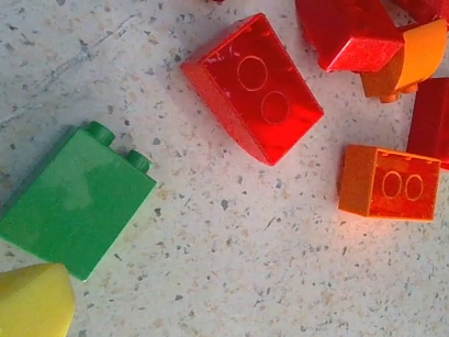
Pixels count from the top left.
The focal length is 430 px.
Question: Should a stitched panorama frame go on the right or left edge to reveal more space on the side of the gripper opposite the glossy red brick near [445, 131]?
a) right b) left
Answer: b) left

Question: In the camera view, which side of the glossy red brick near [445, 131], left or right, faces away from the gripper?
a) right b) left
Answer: a) right

